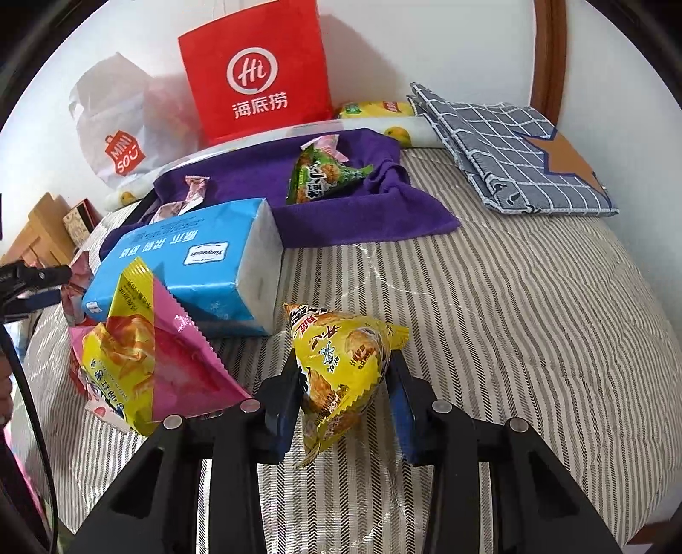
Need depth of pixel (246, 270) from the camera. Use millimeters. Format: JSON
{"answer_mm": 133}
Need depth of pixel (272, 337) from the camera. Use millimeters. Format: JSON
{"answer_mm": 161}
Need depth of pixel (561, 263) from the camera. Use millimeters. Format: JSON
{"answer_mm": 179}
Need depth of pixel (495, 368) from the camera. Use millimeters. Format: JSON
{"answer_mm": 133}
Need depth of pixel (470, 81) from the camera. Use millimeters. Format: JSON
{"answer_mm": 364}
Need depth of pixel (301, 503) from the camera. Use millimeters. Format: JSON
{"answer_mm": 97}
